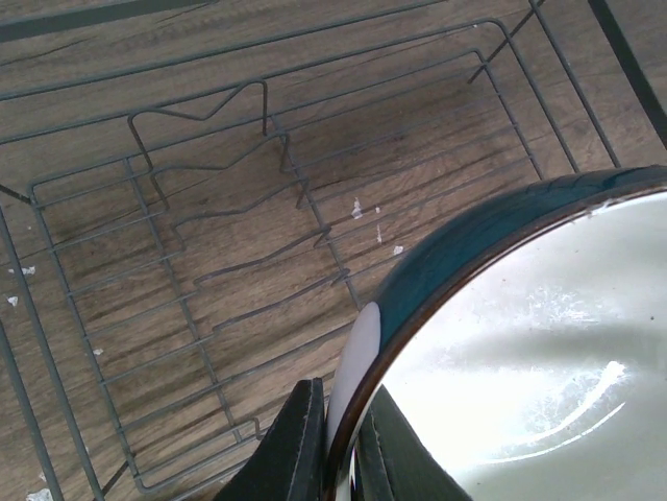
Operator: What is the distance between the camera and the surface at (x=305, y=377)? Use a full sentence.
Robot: The photo places the surface at (x=305, y=377) at a depth of 29.1 cm.
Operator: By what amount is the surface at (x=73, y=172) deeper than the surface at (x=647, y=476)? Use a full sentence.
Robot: The range offset of the surface at (x=73, y=172) beyond the surface at (x=647, y=476) is 15.0 cm.
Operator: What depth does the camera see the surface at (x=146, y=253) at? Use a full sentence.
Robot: The z-distance from the camera to the surface at (x=146, y=253) is 28.3 cm.
